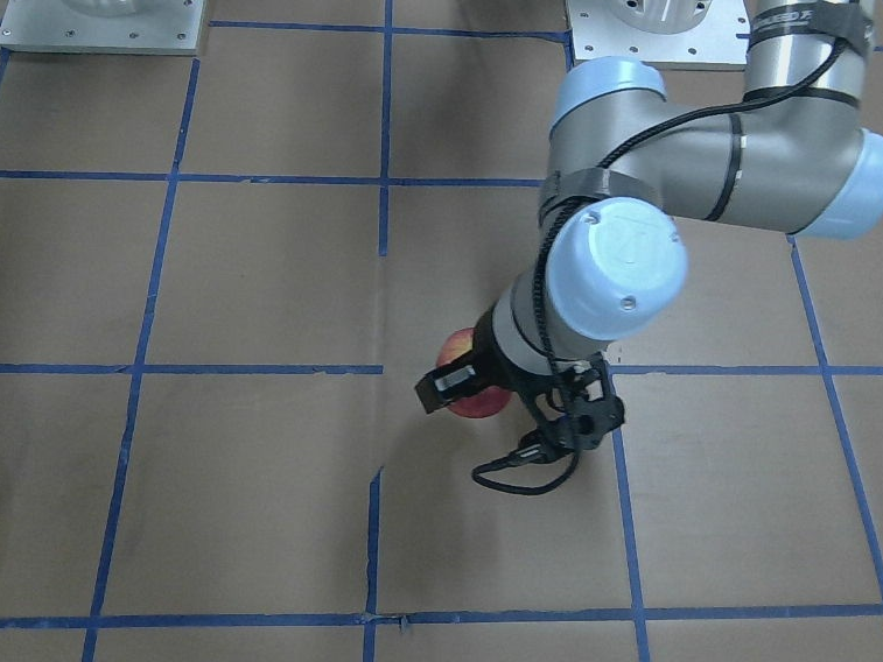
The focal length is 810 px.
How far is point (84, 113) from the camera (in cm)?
99.8
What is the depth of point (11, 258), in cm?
89.9
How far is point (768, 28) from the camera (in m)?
0.541
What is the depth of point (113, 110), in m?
1.003
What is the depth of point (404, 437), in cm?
81.8
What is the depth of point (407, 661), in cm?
72.0
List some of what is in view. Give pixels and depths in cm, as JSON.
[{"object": "metal base plate image-right", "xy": [721, 37], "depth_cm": 109.4}, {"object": "metal base plate image-left", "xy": [33, 14], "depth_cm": 106.3}]
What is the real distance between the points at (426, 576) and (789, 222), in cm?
45.9
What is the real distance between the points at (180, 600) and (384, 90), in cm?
62.3
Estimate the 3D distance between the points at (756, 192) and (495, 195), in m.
0.475
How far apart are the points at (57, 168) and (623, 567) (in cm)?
76.3
